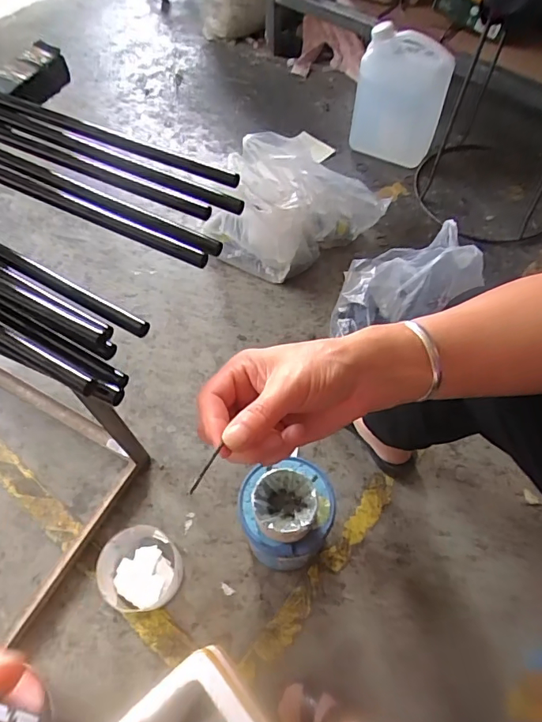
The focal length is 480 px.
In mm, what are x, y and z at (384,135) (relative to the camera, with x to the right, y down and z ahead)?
(273, -544, 1158)

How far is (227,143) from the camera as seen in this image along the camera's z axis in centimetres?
127.1

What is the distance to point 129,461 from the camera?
2.685 ft

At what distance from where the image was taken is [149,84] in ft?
4.423

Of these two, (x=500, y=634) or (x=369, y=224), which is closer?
(x=500, y=634)

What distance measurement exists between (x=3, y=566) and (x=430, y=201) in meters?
1.143

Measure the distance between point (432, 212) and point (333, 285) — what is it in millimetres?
345

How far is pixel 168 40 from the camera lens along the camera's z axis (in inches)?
57.85

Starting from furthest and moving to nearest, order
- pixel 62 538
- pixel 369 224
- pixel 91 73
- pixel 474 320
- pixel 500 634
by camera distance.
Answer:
pixel 91 73 → pixel 369 224 → pixel 62 538 → pixel 500 634 → pixel 474 320

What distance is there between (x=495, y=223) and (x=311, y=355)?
99.6cm

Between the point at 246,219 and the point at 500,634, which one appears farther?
the point at 246,219

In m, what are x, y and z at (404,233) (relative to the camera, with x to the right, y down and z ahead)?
(0.309, -0.296, 1.116)

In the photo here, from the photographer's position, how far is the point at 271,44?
1.471 m

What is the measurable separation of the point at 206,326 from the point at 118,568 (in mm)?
457

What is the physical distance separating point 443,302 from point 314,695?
654 mm

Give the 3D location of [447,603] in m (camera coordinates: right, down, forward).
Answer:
(0.265, 0.364, 0.722)

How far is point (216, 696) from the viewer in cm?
49.7

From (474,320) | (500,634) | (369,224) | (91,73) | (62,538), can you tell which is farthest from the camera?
(91,73)

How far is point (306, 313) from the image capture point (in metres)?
0.991

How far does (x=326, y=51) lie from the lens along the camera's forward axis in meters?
1.472

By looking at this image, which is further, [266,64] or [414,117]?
[266,64]

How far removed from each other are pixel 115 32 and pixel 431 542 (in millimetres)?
1623

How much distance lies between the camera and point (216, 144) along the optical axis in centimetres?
125.3
